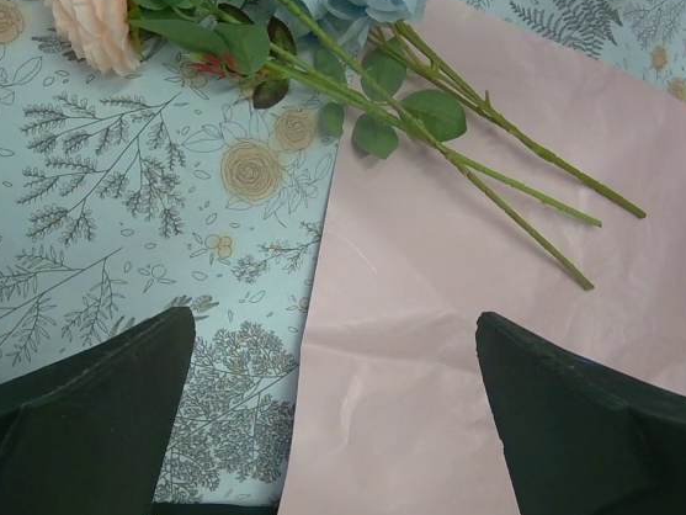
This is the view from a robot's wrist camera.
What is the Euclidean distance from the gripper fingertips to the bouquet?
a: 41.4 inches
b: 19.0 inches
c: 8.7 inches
c: 8.7 inches
